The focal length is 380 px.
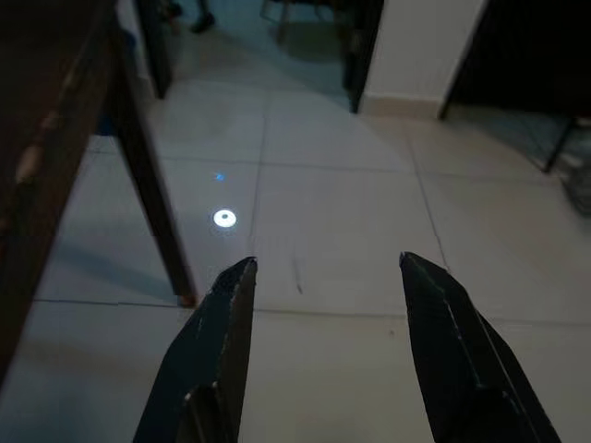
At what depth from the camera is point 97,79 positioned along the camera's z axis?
1.108ft

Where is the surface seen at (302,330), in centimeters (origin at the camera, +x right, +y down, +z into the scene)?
(0.4, 24.3, 85.1)

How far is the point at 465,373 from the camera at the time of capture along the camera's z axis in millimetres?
70

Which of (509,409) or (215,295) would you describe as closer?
(509,409)

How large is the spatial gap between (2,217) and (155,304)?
0.694 meters

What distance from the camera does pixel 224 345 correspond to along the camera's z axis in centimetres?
7.3

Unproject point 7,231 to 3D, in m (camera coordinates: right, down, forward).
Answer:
(-0.162, 0.005, 0.208)

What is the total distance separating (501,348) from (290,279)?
86.9cm

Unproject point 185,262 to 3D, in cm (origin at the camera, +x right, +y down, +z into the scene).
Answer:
(-22.2, 7.7, 72.7)

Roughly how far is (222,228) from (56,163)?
0.760 m

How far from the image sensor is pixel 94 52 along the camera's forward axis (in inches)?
12.91

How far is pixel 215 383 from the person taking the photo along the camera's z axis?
66 mm

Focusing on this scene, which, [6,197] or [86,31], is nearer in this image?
[6,197]

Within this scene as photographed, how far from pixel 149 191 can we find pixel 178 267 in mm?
208

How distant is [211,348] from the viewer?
72 mm

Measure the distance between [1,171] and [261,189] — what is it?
0.915m

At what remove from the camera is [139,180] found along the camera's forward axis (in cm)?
54.5

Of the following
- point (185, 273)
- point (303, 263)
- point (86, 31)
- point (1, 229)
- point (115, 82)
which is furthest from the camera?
point (303, 263)

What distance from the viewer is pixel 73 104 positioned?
28.7 cm

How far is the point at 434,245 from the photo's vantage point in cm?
105.1

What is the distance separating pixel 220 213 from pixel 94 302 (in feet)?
1.242

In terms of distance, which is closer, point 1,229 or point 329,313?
point 1,229

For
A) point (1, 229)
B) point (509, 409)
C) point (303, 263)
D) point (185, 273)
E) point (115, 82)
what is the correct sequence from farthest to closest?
point (303, 263)
point (185, 273)
point (115, 82)
point (1, 229)
point (509, 409)
